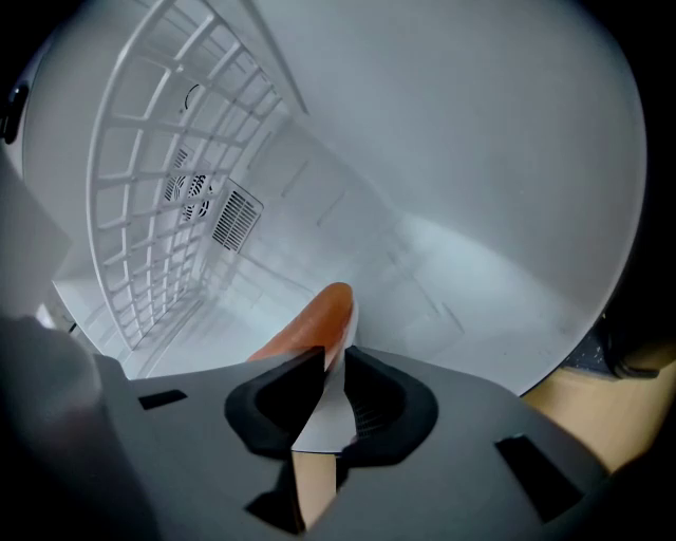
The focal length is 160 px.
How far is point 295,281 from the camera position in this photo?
25.1cm

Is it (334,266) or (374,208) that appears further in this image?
(334,266)

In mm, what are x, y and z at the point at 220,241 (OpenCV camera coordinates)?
(-187, -43, 221)

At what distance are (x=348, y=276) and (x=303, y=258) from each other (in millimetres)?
70

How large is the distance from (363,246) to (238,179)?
19.6cm

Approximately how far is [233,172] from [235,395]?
23.5 centimetres

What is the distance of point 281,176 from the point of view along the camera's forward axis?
180 millimetres

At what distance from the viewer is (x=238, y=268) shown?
9.59 inches

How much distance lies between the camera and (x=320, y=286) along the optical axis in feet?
0.825

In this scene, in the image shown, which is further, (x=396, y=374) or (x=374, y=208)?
(x=374, y=208)

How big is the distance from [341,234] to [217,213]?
189mm

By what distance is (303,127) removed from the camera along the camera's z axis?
15.1 centimetres

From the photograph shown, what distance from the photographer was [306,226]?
0.210 meters

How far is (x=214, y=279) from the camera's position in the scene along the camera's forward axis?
0.833ft

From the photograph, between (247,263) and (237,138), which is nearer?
(237,138)

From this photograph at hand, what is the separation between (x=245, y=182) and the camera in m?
0.182

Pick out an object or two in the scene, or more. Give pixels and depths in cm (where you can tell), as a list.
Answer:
- vent (232, 216): 20.4 cm
- sausage (307, 327)

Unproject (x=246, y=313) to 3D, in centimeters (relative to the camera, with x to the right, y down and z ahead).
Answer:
(-18.0, 9.0, 28.8)
